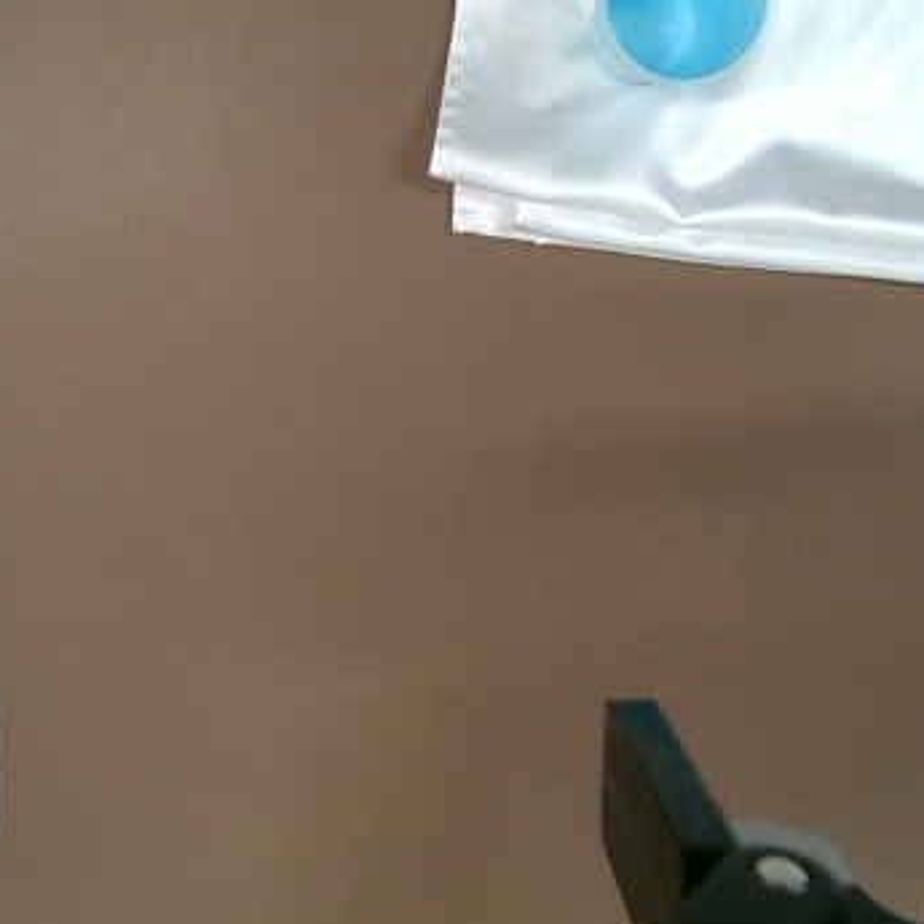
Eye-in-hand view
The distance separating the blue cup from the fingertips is 0.414 m.
